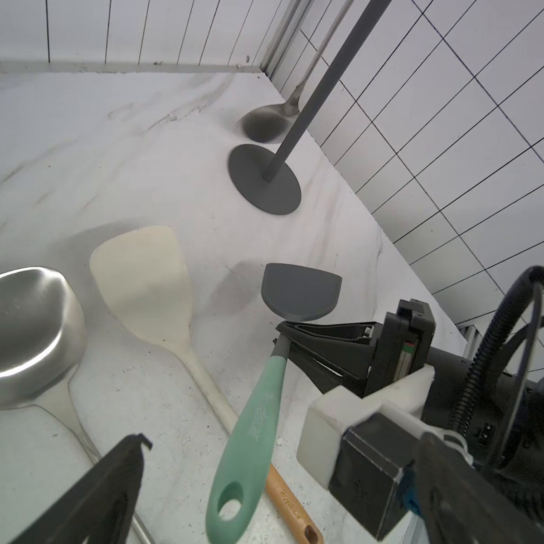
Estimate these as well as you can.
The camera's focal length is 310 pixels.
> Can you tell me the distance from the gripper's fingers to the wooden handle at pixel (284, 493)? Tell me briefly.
The gap is 26.0 centimeters.
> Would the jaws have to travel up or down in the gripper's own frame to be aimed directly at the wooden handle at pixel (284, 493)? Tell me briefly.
Move down.
